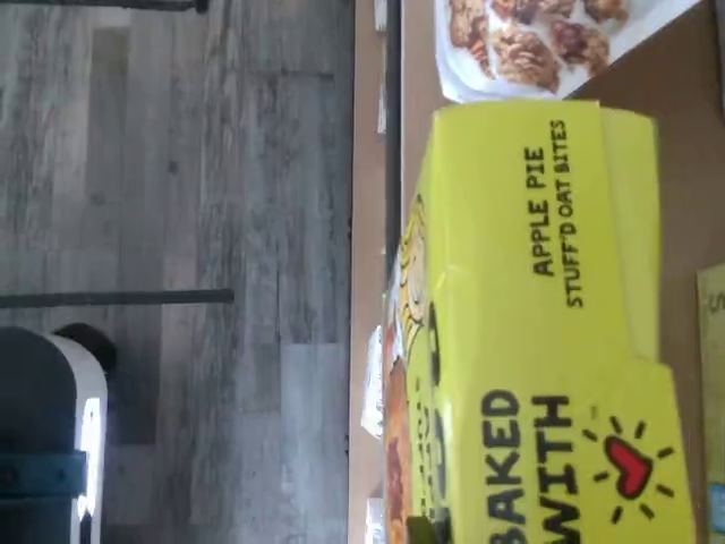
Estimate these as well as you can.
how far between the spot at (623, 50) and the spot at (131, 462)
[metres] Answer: 0.912 metres.
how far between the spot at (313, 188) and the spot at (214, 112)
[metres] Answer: 0.192 metres.
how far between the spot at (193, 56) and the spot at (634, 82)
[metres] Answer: 0.896 metres.
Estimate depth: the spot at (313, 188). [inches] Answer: 41.1 inches.
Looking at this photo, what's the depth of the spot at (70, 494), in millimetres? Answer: 615 millimetres.
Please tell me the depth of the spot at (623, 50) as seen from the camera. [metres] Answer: 0.214 metres.
